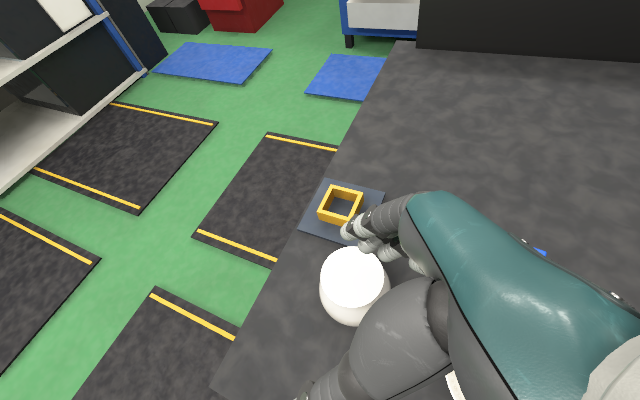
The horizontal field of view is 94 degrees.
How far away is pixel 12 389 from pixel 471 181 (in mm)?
2121

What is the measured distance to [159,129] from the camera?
2363 mm

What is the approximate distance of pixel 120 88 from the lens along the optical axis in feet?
9.010

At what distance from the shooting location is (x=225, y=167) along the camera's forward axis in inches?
79.36

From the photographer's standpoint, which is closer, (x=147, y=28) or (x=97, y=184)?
(x=97, y=184)

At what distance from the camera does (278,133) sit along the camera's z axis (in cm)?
210.0

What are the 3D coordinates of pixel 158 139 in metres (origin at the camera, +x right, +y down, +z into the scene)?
(-1.239, -0.464, 2.290)

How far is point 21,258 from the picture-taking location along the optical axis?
1.823m

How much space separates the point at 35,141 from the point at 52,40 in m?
0.818

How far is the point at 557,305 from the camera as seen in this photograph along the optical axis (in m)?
0.064

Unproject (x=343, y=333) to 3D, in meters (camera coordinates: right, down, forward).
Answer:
(0.038, 0.217, 0.485)

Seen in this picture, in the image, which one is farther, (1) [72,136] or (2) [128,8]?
(2) [128,8]

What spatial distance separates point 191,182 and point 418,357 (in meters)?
2.100

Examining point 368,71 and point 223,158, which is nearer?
point 223,158

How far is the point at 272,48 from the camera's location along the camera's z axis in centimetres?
285.4

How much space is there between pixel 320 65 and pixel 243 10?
3.658 ft

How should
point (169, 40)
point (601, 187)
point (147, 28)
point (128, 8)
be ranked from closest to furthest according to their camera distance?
1. point (601, 187)
2. point (128, 8)
3. point (147, 28)
4. point (169, 40)

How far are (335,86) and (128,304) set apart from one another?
1941mm

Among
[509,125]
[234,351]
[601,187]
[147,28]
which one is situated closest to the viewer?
[234,351]

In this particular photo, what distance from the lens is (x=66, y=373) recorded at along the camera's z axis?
1393 millimetres

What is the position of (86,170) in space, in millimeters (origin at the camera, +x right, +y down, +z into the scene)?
(-1733, -219, 2215)

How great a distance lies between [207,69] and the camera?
2.762 meters

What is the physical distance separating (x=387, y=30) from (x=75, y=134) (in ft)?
8.935
